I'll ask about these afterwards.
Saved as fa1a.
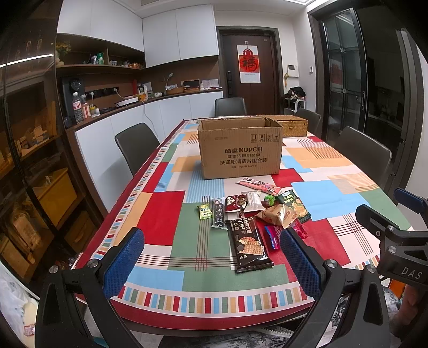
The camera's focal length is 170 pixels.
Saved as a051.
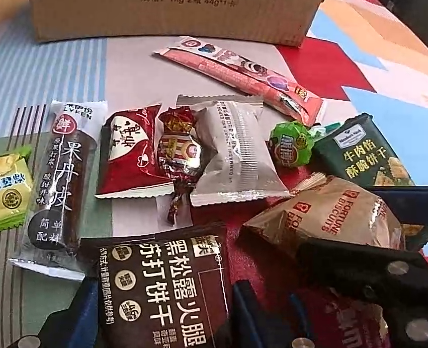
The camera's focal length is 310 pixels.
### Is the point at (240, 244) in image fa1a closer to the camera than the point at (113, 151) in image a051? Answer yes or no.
no

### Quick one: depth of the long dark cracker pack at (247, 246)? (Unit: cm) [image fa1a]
26.3 centimetres

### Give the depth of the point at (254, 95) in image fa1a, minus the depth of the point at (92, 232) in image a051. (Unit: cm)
223.0 centimetres

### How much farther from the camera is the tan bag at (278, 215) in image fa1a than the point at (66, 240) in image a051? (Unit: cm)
17.4 centimetres

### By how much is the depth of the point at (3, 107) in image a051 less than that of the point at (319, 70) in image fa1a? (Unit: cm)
120.7 centimetres

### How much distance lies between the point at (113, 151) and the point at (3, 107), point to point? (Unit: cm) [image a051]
9.7 centimetres

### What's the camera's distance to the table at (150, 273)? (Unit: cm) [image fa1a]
24.4 centimetres

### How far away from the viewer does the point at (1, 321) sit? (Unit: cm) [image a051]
9.5 centimetres

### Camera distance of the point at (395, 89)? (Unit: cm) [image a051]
28.6 centimetres

